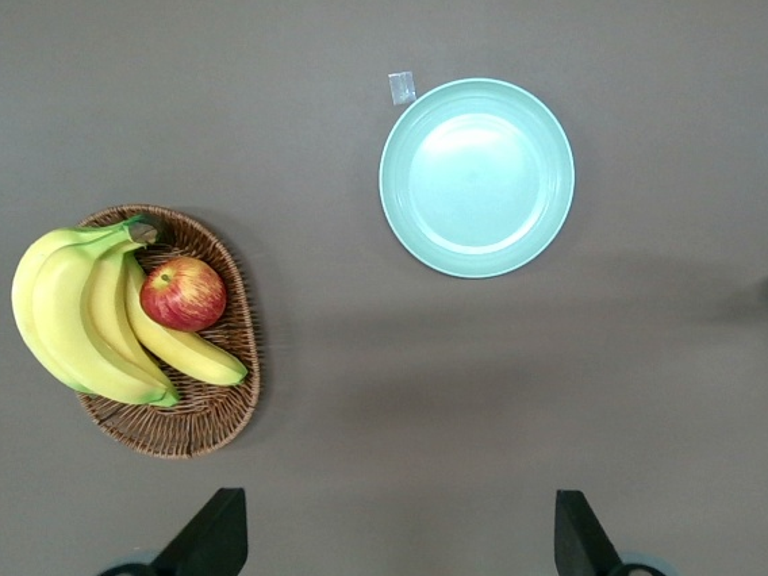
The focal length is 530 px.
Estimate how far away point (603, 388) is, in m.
0.601
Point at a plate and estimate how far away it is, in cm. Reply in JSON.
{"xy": [476, 176], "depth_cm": 54.7}
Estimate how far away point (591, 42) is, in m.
0.526
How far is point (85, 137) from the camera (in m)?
0.537
